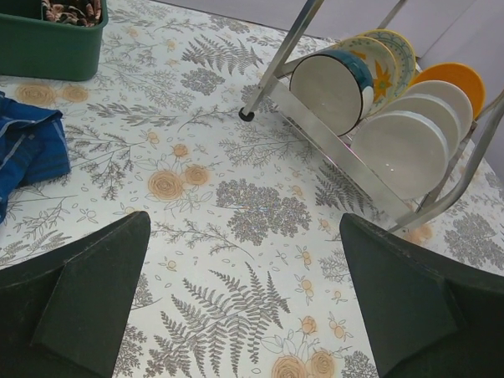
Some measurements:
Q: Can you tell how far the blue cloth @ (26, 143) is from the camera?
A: around 0.301 meters
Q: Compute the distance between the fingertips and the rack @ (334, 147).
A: around 0.315 meters
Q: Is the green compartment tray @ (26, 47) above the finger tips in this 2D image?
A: yes
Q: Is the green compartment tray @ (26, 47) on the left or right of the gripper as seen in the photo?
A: left
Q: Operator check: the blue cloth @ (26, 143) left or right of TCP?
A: left
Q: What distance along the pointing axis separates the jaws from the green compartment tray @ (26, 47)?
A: around 0.243 meters
